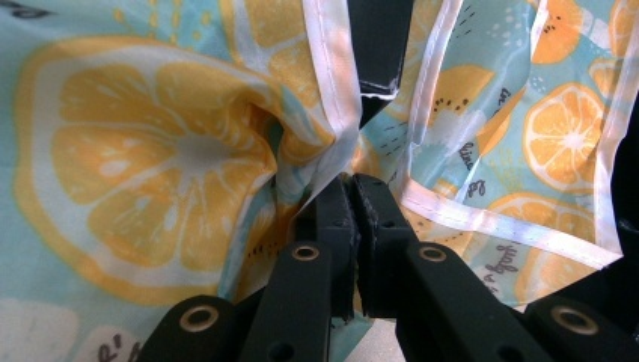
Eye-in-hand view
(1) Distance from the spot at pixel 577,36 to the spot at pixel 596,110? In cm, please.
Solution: 3.8 cm
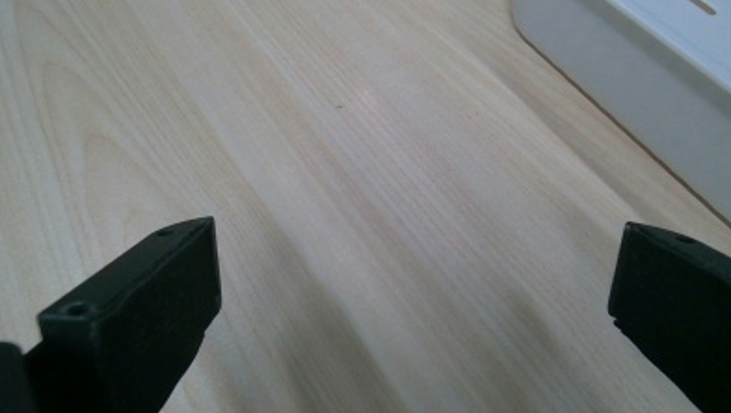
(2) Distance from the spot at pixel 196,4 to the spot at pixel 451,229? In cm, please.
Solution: 14.4 cm
